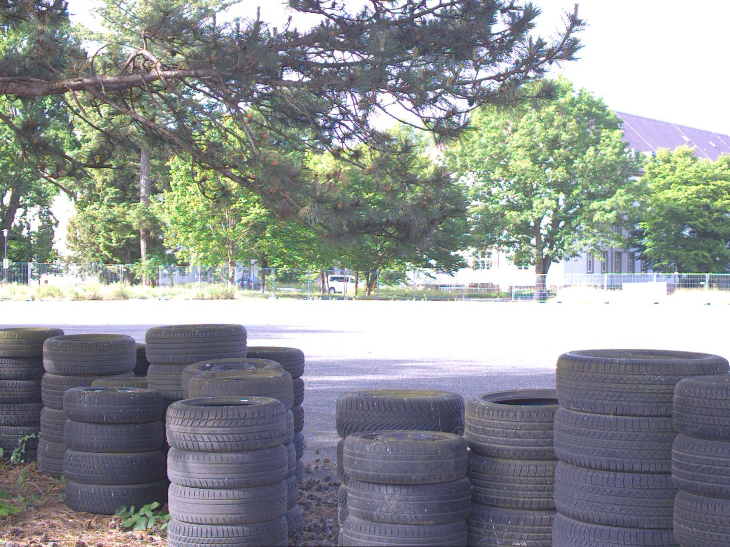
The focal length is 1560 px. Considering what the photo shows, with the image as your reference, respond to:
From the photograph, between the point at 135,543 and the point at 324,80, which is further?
the point at 324,80

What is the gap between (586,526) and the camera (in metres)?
6.58

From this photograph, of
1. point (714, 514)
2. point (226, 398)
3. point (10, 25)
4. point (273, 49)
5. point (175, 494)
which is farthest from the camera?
point (10, 25)

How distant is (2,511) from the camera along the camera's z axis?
910 centimetres

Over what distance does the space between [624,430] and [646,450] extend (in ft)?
0.47

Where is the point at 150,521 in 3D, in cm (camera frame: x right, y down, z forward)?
(-126, 145, 915)

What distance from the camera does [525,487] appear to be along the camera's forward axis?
7076 millimetres

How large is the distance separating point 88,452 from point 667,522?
4.18 meters

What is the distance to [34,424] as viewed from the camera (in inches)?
448

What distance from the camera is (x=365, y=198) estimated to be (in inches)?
422

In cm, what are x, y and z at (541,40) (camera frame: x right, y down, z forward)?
(125, -165, 1110)

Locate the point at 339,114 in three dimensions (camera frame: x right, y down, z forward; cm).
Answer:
(-16, -98, 973)

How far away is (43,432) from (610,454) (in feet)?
19.4

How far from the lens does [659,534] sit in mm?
6406

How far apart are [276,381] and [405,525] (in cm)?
221

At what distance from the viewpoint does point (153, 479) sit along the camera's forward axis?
9.39 metres

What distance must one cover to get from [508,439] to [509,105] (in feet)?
11.0

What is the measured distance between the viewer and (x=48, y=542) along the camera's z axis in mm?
8787

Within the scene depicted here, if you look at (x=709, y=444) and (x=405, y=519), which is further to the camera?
(x=405, y=519)

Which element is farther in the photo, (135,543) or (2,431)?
(2,431)

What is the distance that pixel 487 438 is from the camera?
7278 millimetres

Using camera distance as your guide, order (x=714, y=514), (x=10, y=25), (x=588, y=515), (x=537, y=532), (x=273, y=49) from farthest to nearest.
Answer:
(x=10, y=25)
(x=273, y=49)
(x=537, y=532)
(x=588, y=515)
(x=714, y=514)

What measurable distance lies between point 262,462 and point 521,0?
4.63 meters
